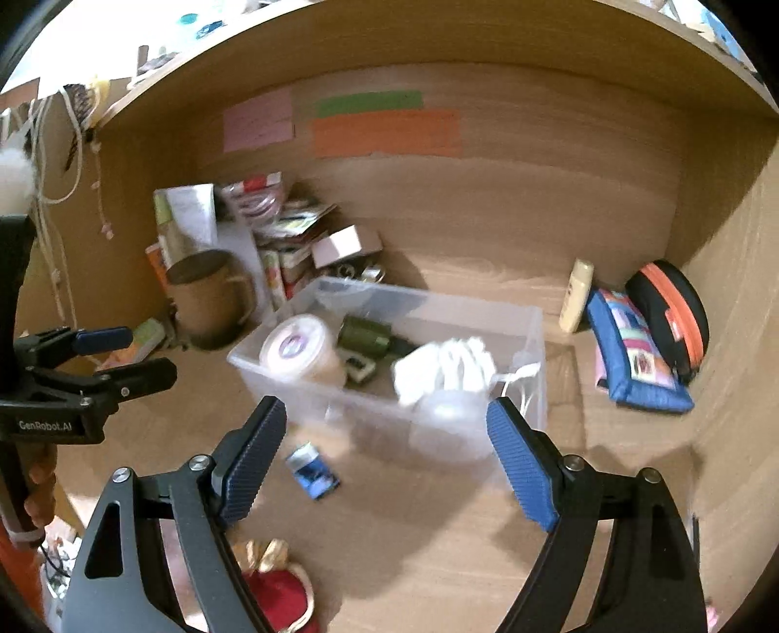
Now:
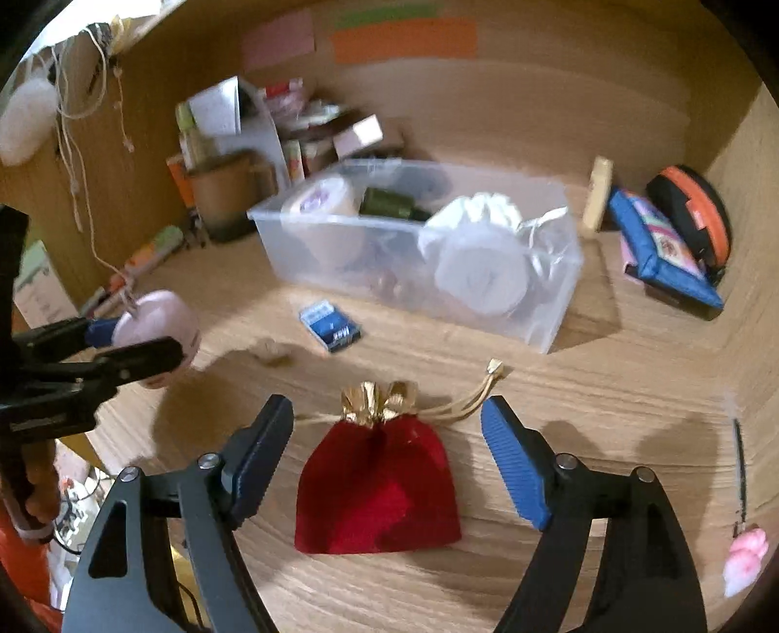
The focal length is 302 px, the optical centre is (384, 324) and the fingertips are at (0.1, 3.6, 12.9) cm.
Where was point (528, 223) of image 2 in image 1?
[502, 378]
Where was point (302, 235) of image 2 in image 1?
[282, 386]
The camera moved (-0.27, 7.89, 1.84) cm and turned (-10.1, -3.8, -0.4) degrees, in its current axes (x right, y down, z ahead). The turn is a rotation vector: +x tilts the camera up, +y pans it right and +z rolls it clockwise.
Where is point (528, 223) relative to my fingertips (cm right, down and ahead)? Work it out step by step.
Same point in image 1: (502, 378)
Lens distortion: too large to triangulate
Depth by eye ≈ 19.6 cm
Right of the camera ≈ 10.7 cm
Down from the camera ≈ -7.5 cm
From the fingertips = (right, down, depth) − fingertips = (10.7, -7.5, 19.6) − (0.1, 3.6, 12.9) = (10.6, -11.1, 6.7) cm
Between the fingers? no
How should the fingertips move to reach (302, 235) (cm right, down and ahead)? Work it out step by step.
Same point in image 1: (282, 386)
Lens distortion: too large to triangulate
Depth by eye ≈ 22.4 cm
Right of the camera ≈ -6.5 cm
Down from the camera ≈ -7.0 cm
From the fingertips = (right, down, depth) − fingertips = (-6.5, -7.0, 22.4) − (0.1, 3.6, 12.9) = (-6.6, -10.6, 9.5) cm
Between the fingers? no
